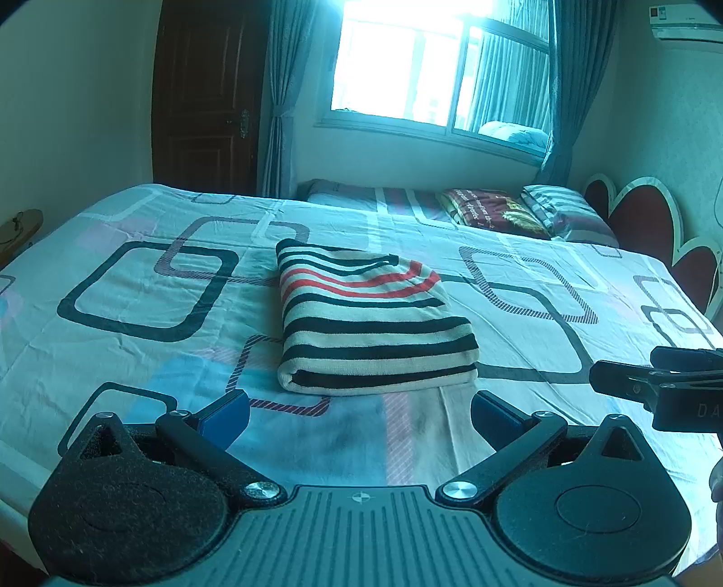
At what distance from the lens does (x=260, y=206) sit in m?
0.75

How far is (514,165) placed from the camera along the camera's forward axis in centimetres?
208.8

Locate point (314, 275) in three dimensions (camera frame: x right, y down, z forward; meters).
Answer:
(-0.061, -0.050, 0.424)

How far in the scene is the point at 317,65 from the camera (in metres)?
1.69

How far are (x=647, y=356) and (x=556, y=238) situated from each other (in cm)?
134.9

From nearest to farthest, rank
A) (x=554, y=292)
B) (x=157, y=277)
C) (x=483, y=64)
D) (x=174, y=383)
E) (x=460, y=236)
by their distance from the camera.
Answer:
(x=174, y=383) < (x=157, y=277) < (x=554, y=292) < (x=460, y=236) < (x=483, y=64)

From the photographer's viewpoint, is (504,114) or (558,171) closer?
(558,171)

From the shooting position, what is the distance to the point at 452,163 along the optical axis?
82.44 inches

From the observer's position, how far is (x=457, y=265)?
24.93 inches

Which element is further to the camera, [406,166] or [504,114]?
[504,114]

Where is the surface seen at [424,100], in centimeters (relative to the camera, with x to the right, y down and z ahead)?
(42.8, -147.4, 195.5)

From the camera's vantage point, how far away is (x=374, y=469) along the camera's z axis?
0.27 metres

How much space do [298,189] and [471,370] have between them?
2.02 metres

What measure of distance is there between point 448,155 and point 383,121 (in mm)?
495

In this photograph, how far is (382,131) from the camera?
6.468ft

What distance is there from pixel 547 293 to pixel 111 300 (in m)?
0.76

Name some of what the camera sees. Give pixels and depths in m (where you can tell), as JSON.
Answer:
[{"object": "striped pillow", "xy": [563, 215], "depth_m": 1.604}, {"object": "red heart-shaped headboard", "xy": [651, 235]}, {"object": "bed", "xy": [136, 343], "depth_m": 0.334}, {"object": "dark red printed pillow", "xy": [490, 211], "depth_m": 1.640}]

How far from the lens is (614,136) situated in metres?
1.69
